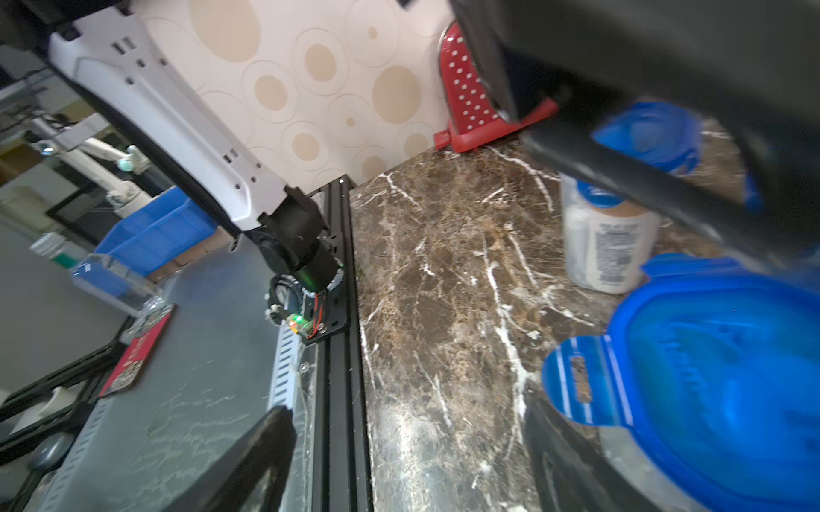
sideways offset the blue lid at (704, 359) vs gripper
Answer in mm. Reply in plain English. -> 115 mm to the right, roughly.
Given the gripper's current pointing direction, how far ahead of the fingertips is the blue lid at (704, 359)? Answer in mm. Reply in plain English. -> The blue lid at (704, 359) is 21 mm ahead.
